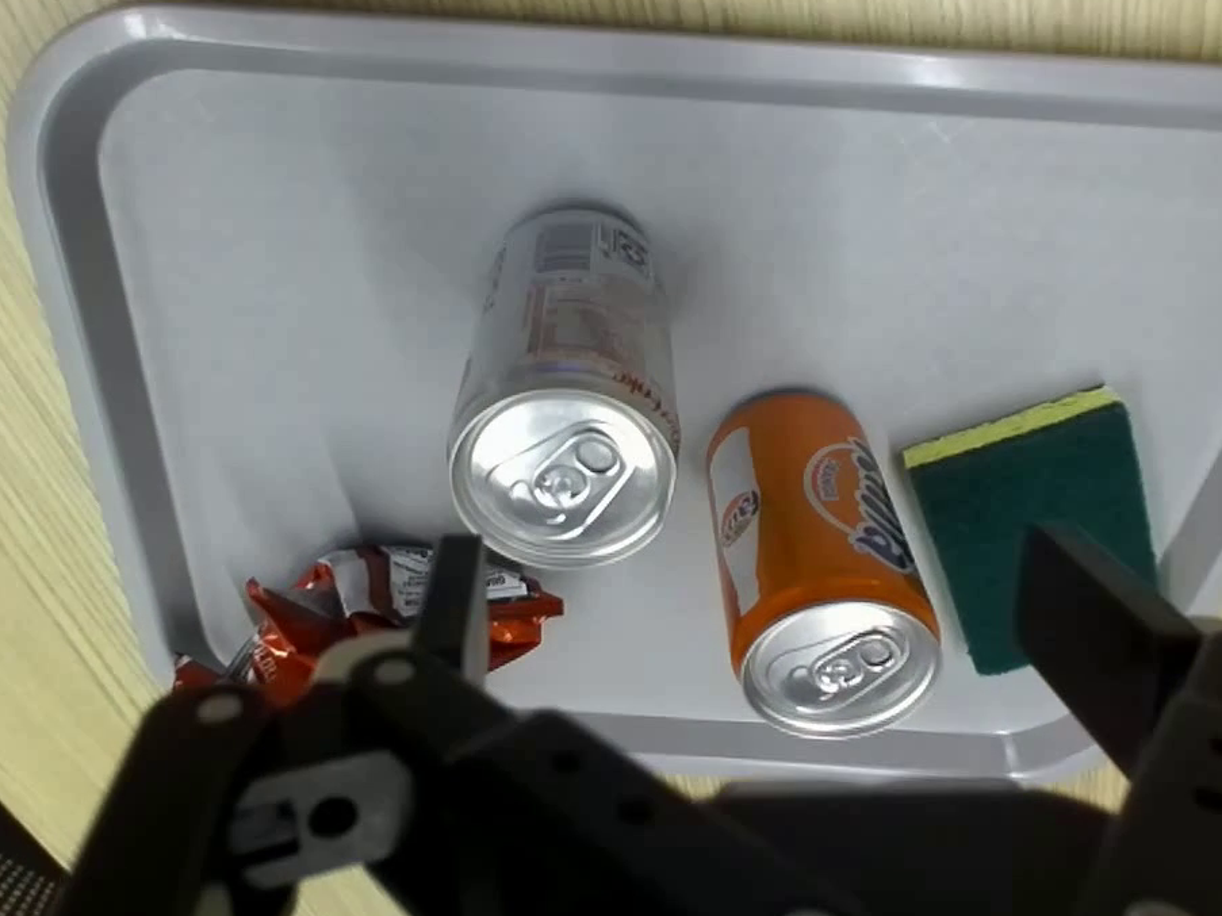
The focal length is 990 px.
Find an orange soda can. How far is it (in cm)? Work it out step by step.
Location: (796, 510)
Edge pixels: (720, 576), (909, 550)
Span in pixels = sqrt((909 - 720)**2 + (576 - 550)**2) = 191 px
True span ~ 5.2 cm
Distance = focal length * true span / span in pixels = 990 * 5.2 / 191 = 27.0 cm
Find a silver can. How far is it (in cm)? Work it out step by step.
Location: (579, 307)
Edge pixels: (459, 388), (674, 388)
Span in pixels = 674 - 459 = 215 px
True span ~ 5.2 cm
Distance = focal length * true span / span in pixels = 990 * 5.2 / 215 = 23.9 cm
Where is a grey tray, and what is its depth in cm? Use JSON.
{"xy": [721, 64], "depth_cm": 25.8}
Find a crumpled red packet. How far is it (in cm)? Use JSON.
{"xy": [288, 646], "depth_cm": 33.1}
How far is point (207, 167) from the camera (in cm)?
29.1
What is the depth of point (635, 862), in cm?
8.0
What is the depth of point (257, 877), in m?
0.11
